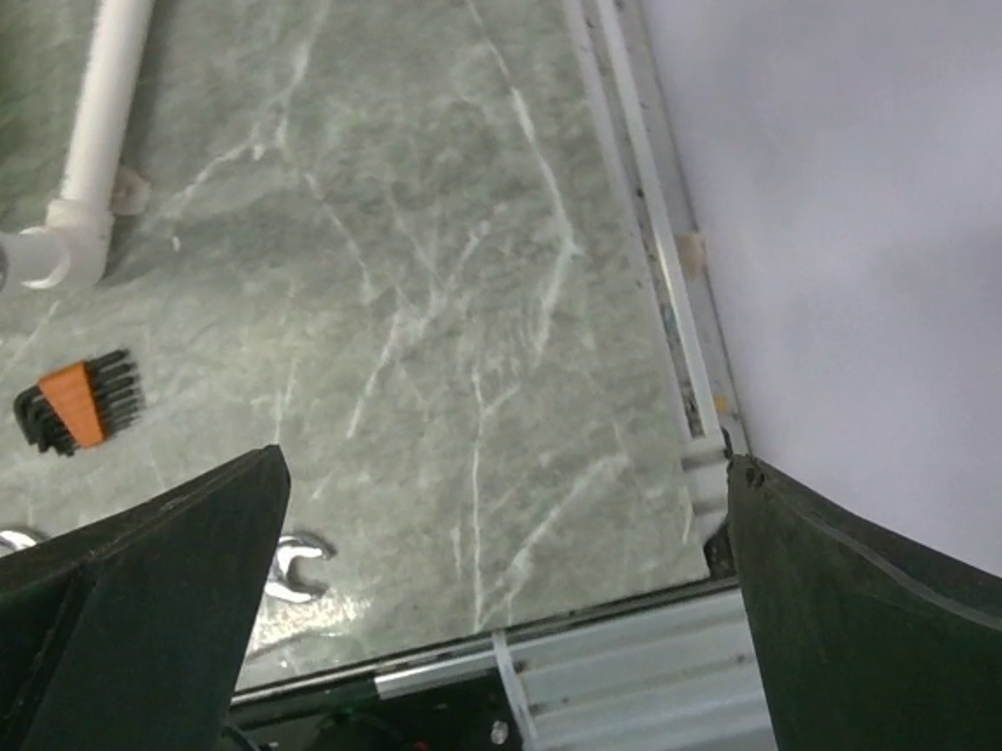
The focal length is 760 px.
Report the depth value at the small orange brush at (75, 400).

Roughly 0.456 meters.

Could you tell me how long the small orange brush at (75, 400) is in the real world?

Roughly 0.081 meters.

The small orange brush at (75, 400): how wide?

Roughly 0.050 meters.

